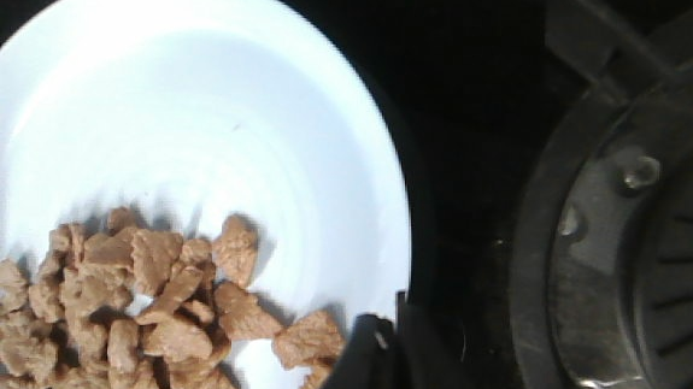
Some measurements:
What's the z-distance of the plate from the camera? 22.0 centimetres
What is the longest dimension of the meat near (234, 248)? 2.3 centimetres
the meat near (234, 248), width 1.5 centimetres
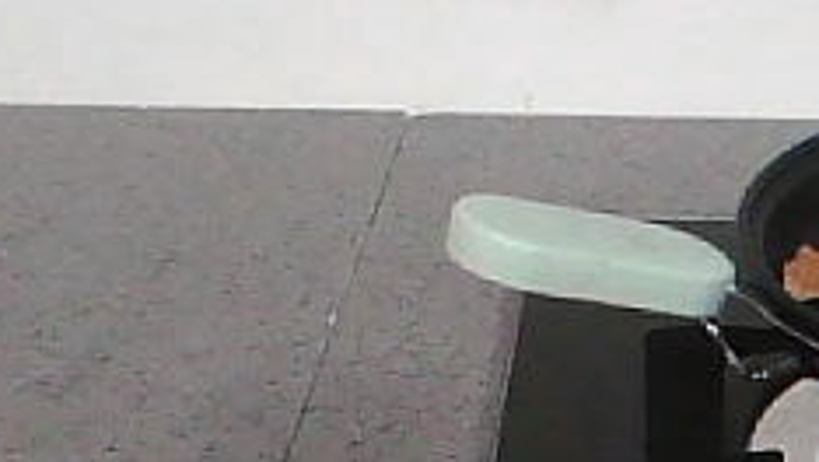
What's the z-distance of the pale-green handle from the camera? 34.8 centimetres
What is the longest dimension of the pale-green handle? 6.2 centimetres
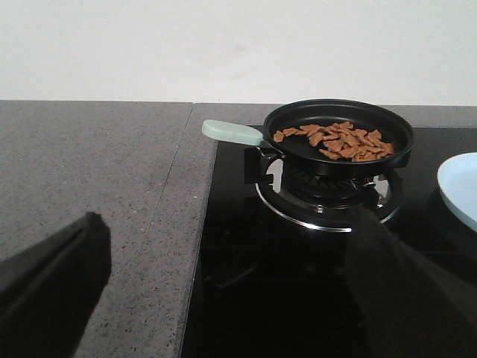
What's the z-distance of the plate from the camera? 46.6 centimetres
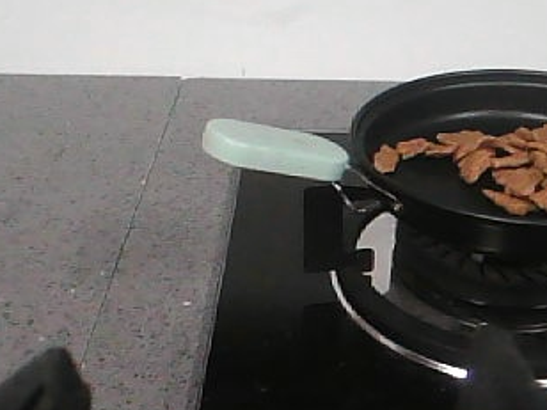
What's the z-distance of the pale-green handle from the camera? 34.8 centimetres
